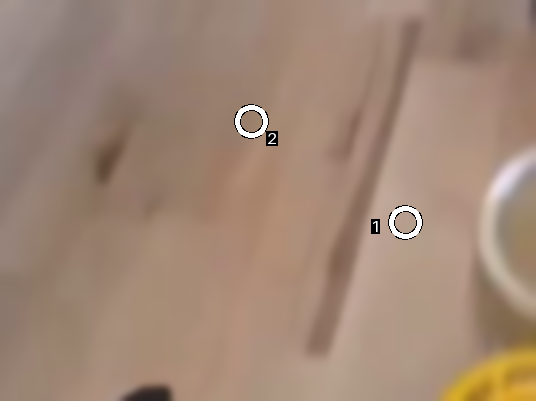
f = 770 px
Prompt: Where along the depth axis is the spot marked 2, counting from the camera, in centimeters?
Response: 38.2

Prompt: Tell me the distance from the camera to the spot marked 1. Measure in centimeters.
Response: 32.4

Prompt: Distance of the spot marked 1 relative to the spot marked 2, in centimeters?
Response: 10.0

